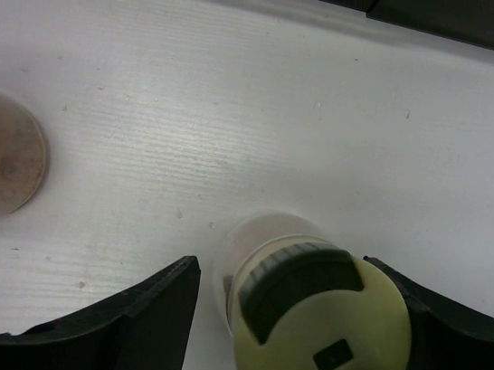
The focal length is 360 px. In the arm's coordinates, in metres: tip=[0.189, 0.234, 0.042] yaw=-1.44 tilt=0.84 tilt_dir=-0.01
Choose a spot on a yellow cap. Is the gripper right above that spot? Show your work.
Yellow cap: at (322, 348)
Spot straight below the gripper: (278, 265)
Error right in the picture ≈ 0.000 m
Error up in the picture ≈ -0.009 m
Picture right, in the arm's axes = (cos(yaw), sin(yaw)) = (cos(-1.44), sin(-1.44)) = (0.130, -0.991)
Picture up, in the arm's axes = (-sin(yaw), cos(yaw)) = (0.991, 0.130)
Move = error right × picture right + error up × picture up = 0.000 × (0.130, -0.991) + (-0.009) × (0.991, 0.130) = (-0.009, -0.001) m
Target = tip + move = (0.189, 0.234) + (-0.009, -0.001) = (0.180, 0.233) m
Length of the move = √((-0.009)² + (-0.001)²) = 0.009 m
Lined up (within 0.02 m)? 0.009 < 0.02, so yes
